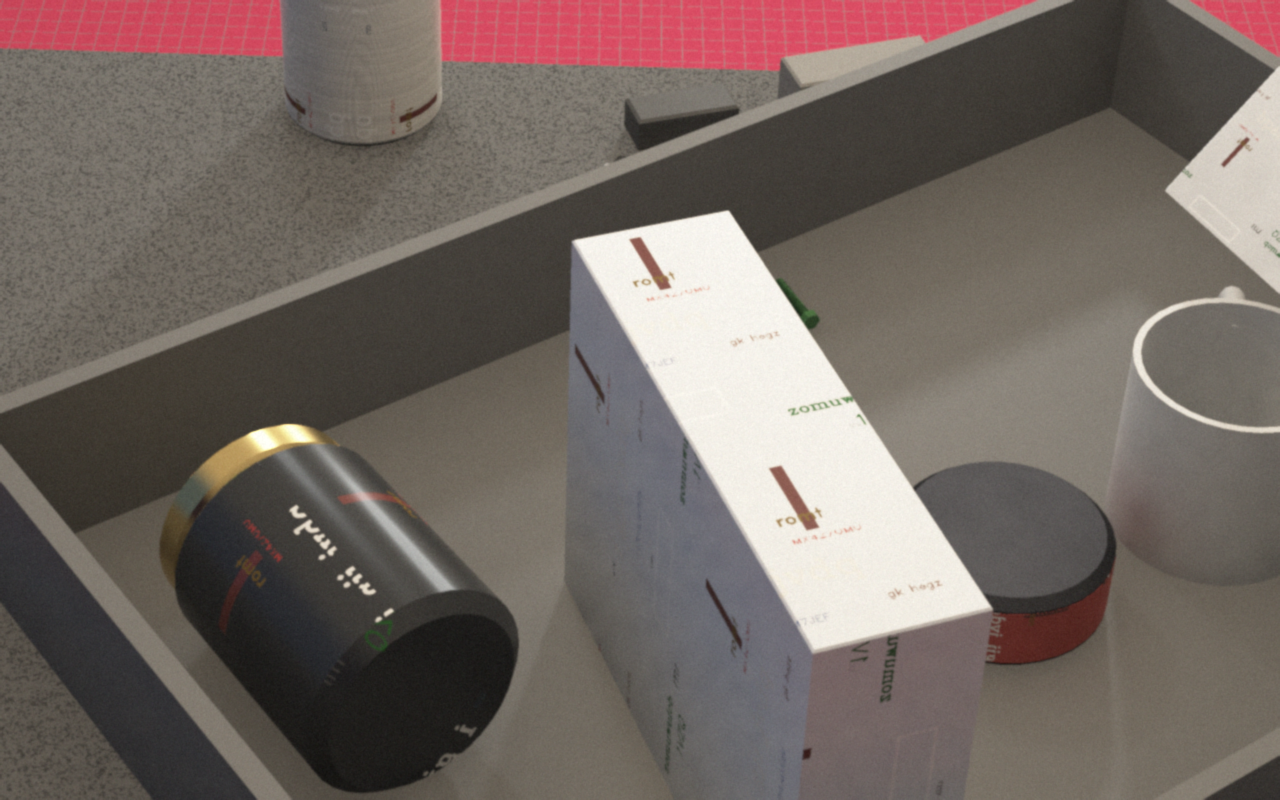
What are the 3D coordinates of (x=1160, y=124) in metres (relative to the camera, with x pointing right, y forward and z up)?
(0.246, 1.340, 0.130)

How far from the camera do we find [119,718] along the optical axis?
1006mm

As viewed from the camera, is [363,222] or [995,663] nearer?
[995,663]

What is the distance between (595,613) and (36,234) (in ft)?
1.173

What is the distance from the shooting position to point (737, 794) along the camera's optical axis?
93.8 cm

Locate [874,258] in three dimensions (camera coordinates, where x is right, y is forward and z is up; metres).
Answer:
(0.105, 1.266, 0.063)

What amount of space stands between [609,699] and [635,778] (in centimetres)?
4.0

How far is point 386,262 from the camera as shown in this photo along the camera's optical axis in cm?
113.2

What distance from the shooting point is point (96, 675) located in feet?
3.314

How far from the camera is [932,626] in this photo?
85.0 cm

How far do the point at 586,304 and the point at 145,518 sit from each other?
0.231 meters

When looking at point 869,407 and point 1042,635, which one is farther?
point 869,407

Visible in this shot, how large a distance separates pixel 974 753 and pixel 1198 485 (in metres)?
0.140

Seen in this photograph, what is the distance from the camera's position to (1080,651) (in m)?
1.077

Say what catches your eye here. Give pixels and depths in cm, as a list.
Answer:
- box (754, 539): 87.5 cm
- mug (1193, 464): 107.5 cm

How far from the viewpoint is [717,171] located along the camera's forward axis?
1.220 metres

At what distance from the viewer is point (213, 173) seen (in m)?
1.304

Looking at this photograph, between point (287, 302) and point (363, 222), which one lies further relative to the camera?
point (363, 222)
